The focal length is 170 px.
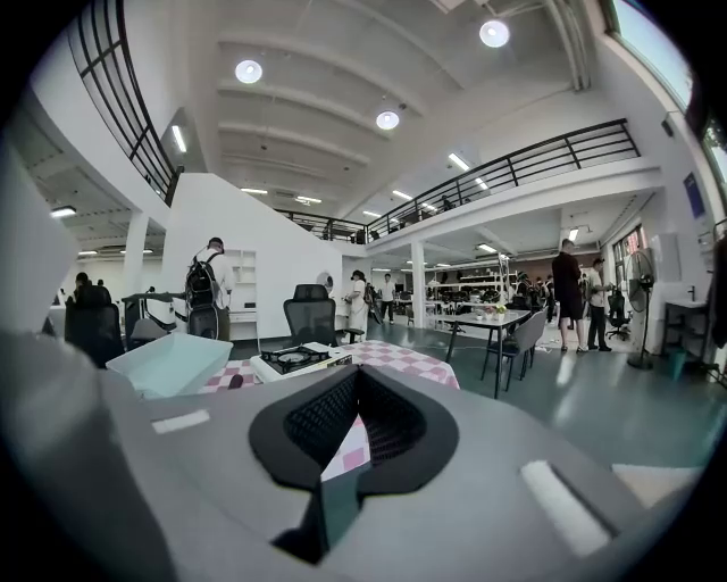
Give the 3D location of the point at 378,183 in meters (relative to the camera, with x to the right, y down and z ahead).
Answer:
(0.629, -3.896, 6.027)

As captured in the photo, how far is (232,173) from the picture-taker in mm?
5447

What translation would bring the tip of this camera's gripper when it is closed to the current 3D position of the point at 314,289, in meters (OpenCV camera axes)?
(-0.471, -0.013, 1.559)

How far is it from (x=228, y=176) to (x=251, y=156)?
5.827ft

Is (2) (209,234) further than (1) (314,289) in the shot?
Yes

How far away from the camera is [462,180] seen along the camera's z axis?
360.4 centimetres

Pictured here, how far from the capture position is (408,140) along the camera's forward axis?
14.451 ft

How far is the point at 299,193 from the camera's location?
293.70 inches

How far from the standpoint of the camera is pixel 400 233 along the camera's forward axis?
4.75m

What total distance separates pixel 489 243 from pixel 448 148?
10.103 ft

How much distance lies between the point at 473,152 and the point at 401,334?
579.8 cm

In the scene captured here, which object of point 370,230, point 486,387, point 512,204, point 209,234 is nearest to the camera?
point 486,387

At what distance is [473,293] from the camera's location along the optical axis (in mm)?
3433

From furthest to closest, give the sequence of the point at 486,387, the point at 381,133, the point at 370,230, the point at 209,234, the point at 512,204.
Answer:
the point at 370,230, the point at 381,133, the point at 209,234, the point at 512,204, the point at 486,387

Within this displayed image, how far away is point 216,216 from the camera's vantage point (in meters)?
2.75

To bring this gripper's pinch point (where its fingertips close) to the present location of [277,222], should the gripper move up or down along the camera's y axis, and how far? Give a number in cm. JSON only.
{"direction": "up", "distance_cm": 144.8}

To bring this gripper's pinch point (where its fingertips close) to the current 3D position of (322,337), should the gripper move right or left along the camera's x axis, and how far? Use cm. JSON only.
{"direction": "left", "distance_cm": 38.3}

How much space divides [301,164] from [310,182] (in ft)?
3.49

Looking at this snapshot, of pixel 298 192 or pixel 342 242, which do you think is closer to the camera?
pixel 342 242

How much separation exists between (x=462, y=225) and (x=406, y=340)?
2769mm

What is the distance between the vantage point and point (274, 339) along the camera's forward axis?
3.43m

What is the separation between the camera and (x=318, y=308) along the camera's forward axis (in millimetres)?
1658

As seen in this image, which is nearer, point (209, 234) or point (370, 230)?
point (209, 234)

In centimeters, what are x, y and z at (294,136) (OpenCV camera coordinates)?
(-225.5, -494.8, 446.6)

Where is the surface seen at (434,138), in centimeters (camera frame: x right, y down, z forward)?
(208.0, -424.8, 385.3)

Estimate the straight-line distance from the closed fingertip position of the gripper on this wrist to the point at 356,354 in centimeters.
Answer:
83.5

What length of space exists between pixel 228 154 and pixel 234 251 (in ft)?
16.60
